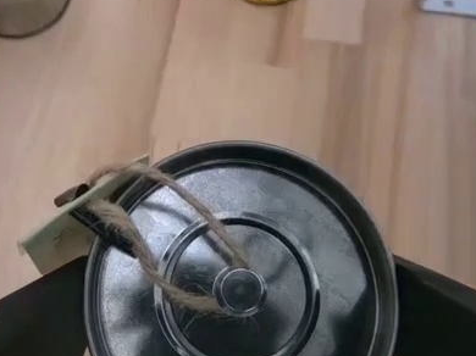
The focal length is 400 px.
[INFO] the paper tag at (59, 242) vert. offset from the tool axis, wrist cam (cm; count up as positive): +1.4
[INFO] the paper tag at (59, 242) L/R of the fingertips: left
